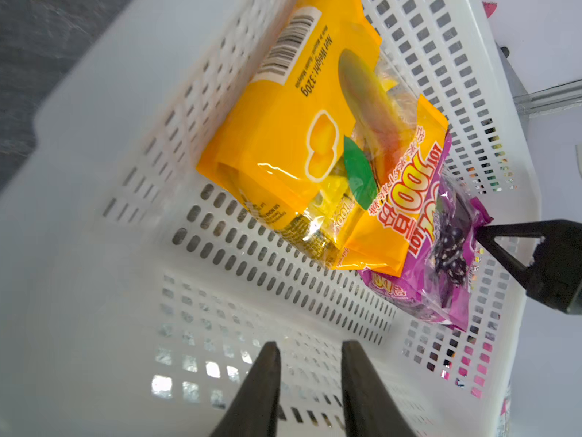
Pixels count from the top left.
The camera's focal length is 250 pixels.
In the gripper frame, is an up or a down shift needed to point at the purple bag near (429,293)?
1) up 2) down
2) down
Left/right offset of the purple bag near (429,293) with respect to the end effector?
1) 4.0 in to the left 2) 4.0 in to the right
2) 4.0 in to the right
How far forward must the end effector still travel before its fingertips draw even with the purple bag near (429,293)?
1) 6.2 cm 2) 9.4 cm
2) 9.4 cm
